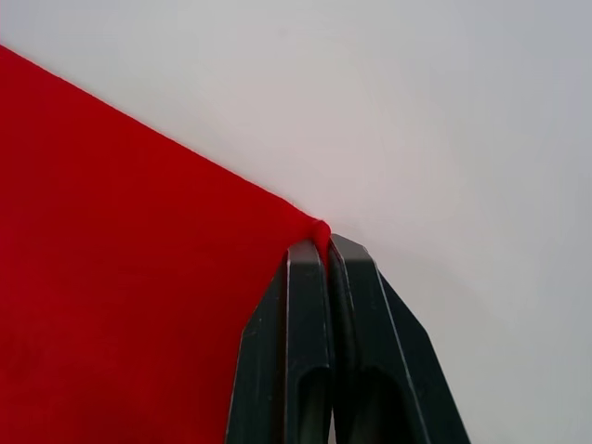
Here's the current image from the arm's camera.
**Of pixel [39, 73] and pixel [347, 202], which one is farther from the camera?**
pixel [39, 73]

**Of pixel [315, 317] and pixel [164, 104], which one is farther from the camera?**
pixel [164, 104]

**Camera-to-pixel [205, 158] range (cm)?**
11.3

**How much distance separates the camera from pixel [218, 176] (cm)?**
11.1

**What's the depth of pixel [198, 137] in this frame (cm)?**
11.4

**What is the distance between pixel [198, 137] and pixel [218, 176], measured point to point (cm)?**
1.5

